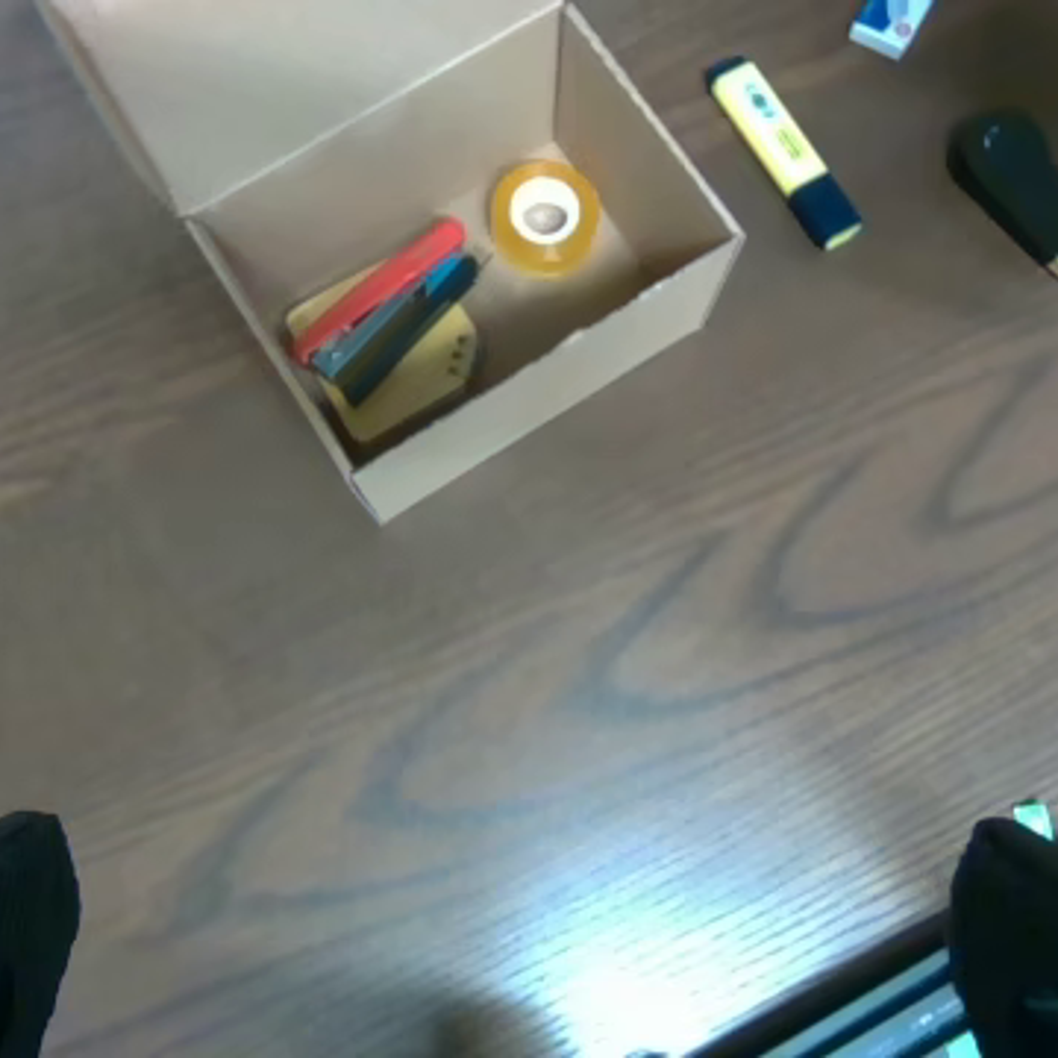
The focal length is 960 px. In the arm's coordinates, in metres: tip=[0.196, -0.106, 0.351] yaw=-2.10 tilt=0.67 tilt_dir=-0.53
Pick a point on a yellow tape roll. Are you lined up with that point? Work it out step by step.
Yellow tape roll: pixel (545, 204)
Going straight down, the gripper lands at: (500, 762)
Gap right in the picture ≈ 0.020 m
Gap up in the picture ≈ 0.277 m
Picture right, in the arm's axes = (cos(yaw), sin(yaw)) = (cos(-2.10), sin(-2.10)) = (-0.505, -0.863)
Picture up, in the arm's axes = (-sin(yaw), cos(yaw)) = (0.863, -0.505)
Move = gap right × picture right + gap up × picture up = 0.020 × (-0.505, -0.863) + 0.277 × (0.863, -0.505) = (0.229, -0.157) m
Goal = tip + move = (0.196, -0.106) + (0.229, -0.157) = (0.425, -0.263) m
Length of the move = √(0.229² + (-0.157)²) = 0.278 m
Lined up (within 0.02 m)? 0.278 ≥ 0.02, so no
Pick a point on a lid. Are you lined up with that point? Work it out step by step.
Lid: pixel (233, 77)
Going straight down, the gripper lands at: (500, 762)
Gap right in the picture ≈ -0.120 m
Gap up in the picture ≈ 0.292 m
Picture right, in the arm's axes = (cos(yaw), sin(yaw)) = (cos(-2.10), sin(-2.10)) = (-0.505, -0.863)
Picture up, in the arm's axes = (-sin(yaw), cos(yaw)) = (0.863, -0.505)
Move = gap right × picture right + gap up × picture up = -0.120 × (-0.505, -0.863) + 0.292 × (0.863, -0.505) = (0.313, -0.044) m
Goal = tip + move = (0.196, -0.106) + (0.313, -0.044) = (0.509, -0.150) m
Length of the move = √(0.313² + (-0.044)²) = 0.316 m
Lined up (within 0.02 m)? 0.316 ≥ 0.02, so no
